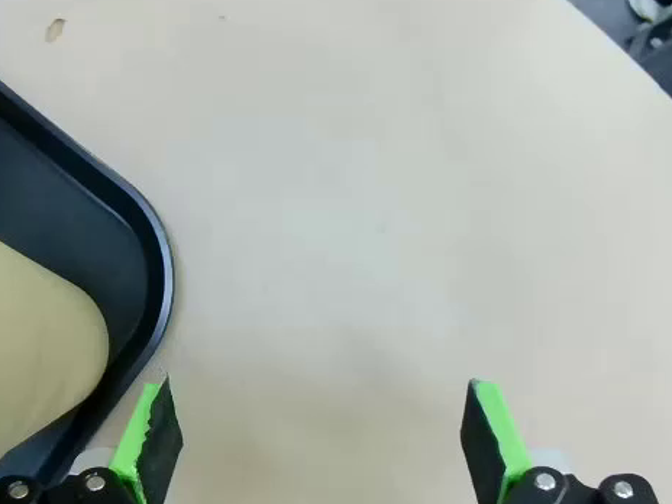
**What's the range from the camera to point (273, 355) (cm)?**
Roughly 24.5 cm.

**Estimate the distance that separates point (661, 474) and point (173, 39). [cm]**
Roughly 39.8 cm.

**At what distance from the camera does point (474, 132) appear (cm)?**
Roughly 28.2 cm.

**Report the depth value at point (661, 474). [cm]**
Roughly 27.6 cm.

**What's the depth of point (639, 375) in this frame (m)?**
Roughly 0.281 m.

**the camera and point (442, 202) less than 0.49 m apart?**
Yes.

